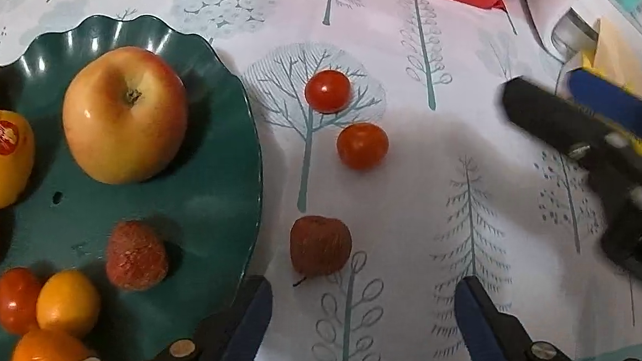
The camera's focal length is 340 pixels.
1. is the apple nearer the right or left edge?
left
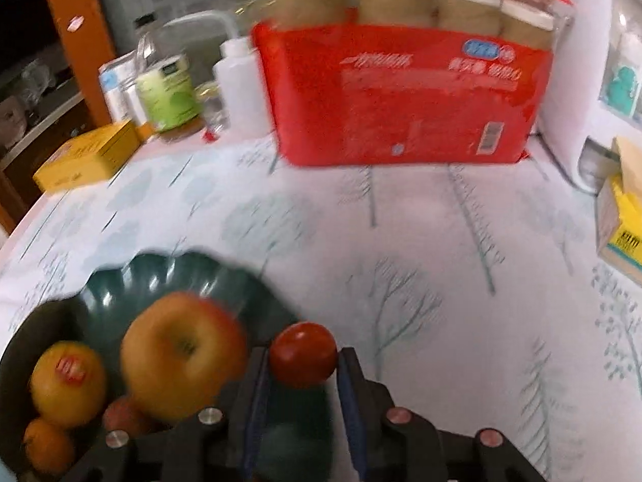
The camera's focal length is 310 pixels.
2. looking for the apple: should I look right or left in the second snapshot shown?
left
